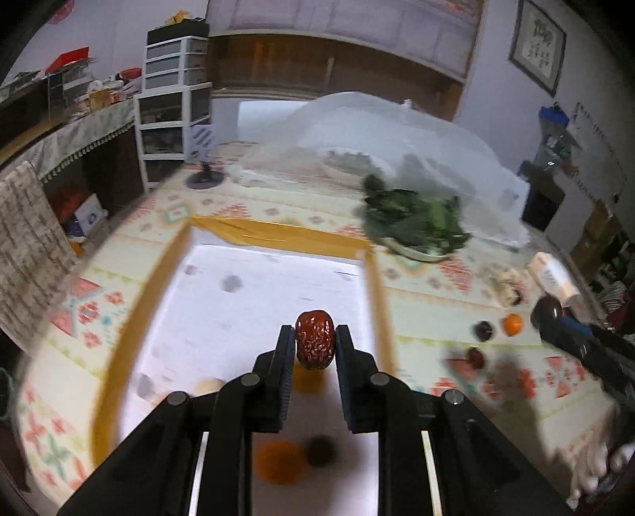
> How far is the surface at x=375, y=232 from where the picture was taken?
0.34 meters from the camera.
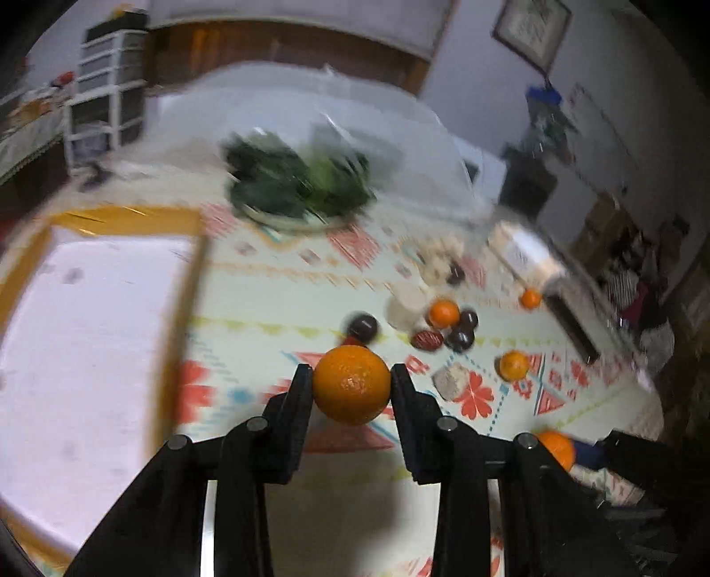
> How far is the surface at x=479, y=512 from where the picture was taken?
0.04 meters from the camera.
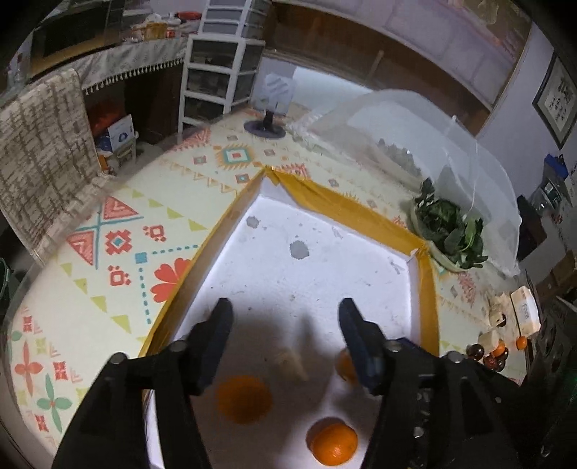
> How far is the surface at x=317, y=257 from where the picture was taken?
0.23 meters from the camera.
